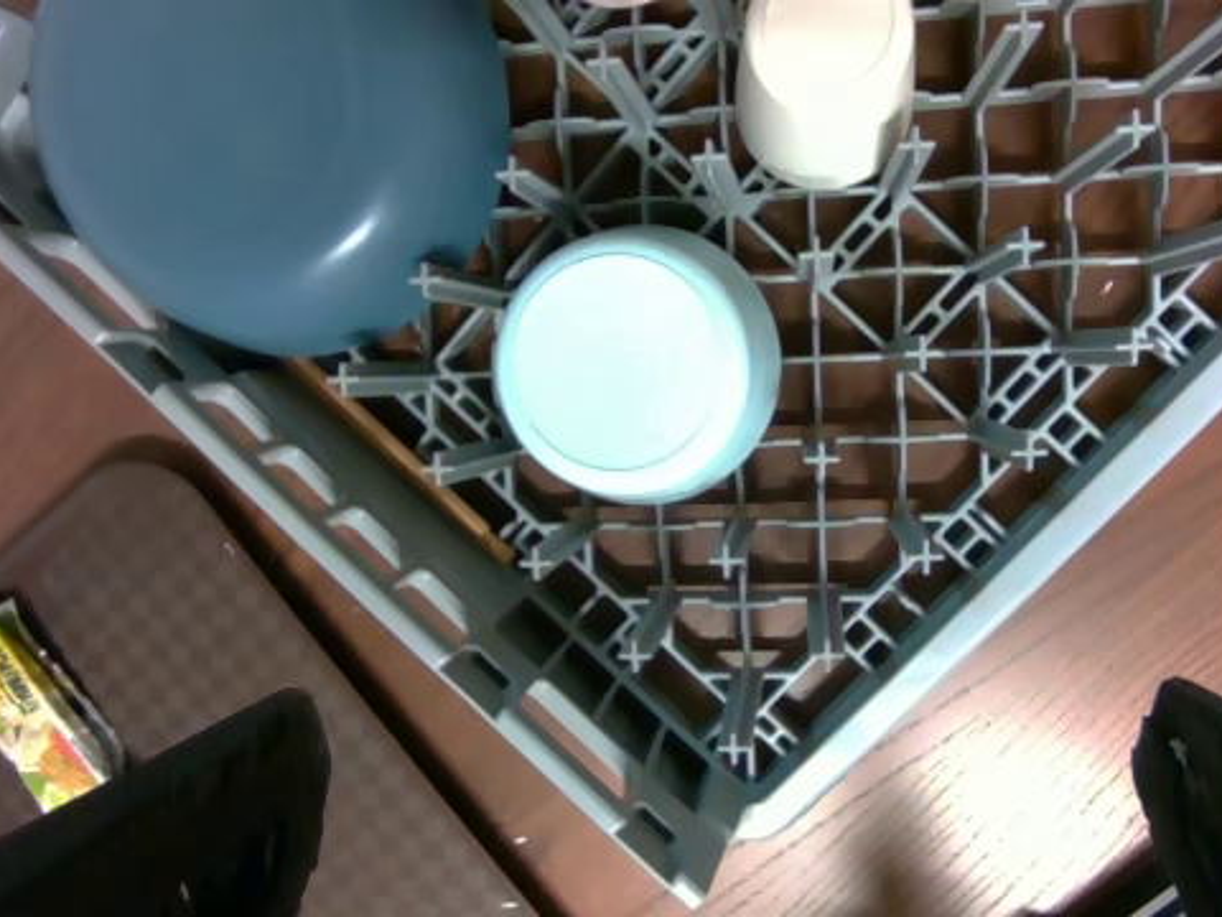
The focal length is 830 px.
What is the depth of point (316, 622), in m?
0.441
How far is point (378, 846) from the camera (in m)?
0.446
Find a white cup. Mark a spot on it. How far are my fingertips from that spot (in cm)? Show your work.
Where the fingertips would meet: at (716, 758), depth ~ 9.5 cm
White cup: at (823, 67), depth ~ 28.1 cm
Forward = object depth - fingertip depth = 28.1 - 9.5 = 18.6 cm
Right of the fingertips ~ 3.6 cm
Down from the fingertips ~ -16.7 cm
Distance = sqrt(forward**2 + right**2 + down**2) = sqrt(18.6**2 + 3.6**2 + (-16.7)**2) = 25.3 cm
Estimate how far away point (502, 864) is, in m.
0.445
